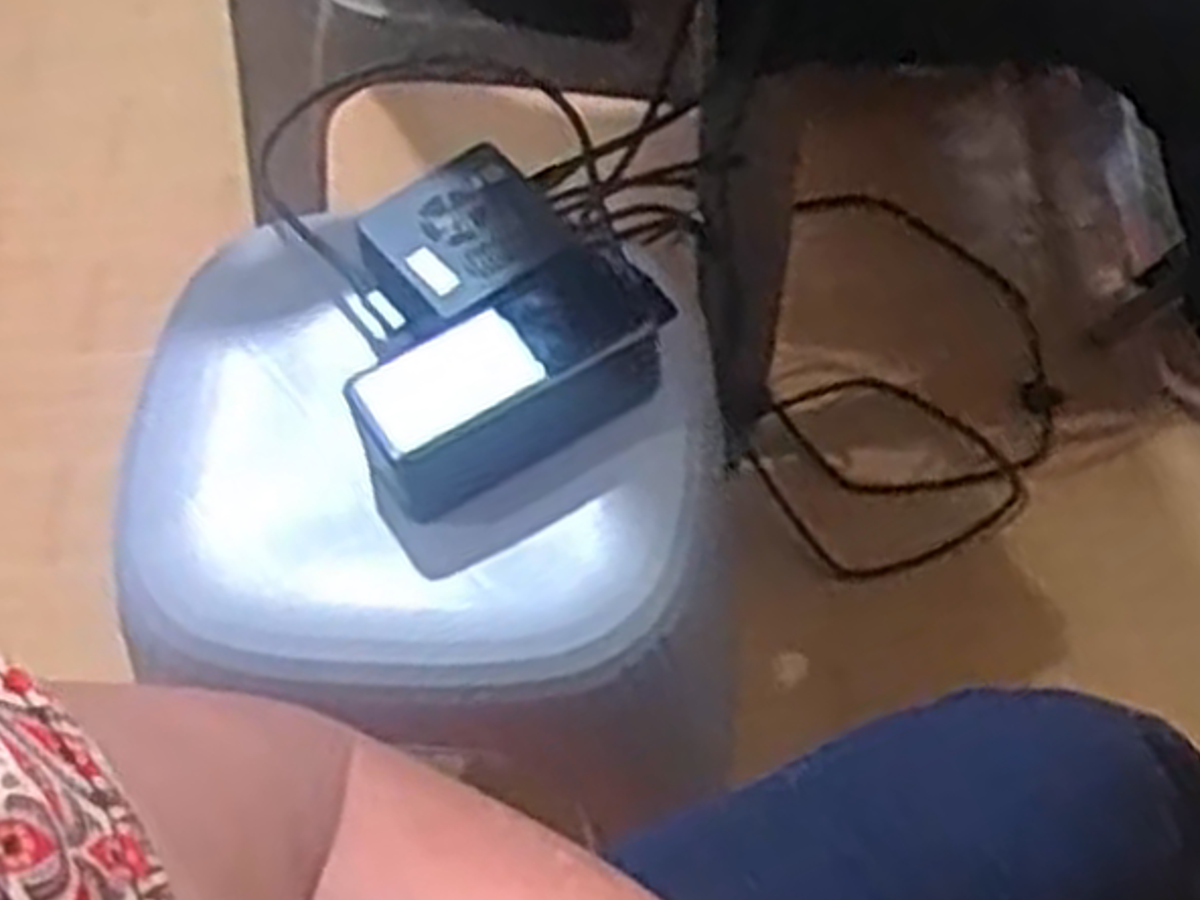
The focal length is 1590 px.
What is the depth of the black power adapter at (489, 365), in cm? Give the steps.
Edges: (373, 469), (661, 295)
True size ≈ 14.5 cm
Size in pixels = √((661 - 373)² + (469 - 295)²) = 336 px
Distance from the camera = focal length × true size / size in pixels = 1590 × 14.5 / 336 = 68.6 cm
